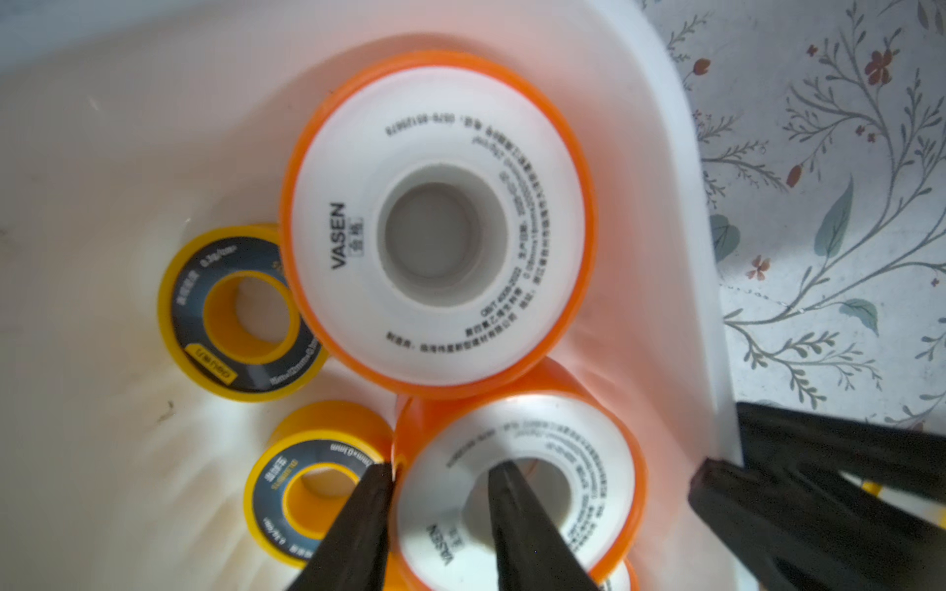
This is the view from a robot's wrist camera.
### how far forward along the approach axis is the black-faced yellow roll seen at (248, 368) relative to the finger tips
25 millimetres

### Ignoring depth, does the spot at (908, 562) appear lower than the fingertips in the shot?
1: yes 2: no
1

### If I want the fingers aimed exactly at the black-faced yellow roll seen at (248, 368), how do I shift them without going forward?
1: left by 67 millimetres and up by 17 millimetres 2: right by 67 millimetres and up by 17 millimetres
1

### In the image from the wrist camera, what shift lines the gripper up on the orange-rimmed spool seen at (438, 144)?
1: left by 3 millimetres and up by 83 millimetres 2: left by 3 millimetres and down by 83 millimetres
1

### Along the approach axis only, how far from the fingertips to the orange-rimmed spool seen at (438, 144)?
11 millimetres

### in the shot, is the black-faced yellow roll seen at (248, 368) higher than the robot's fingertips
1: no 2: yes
2

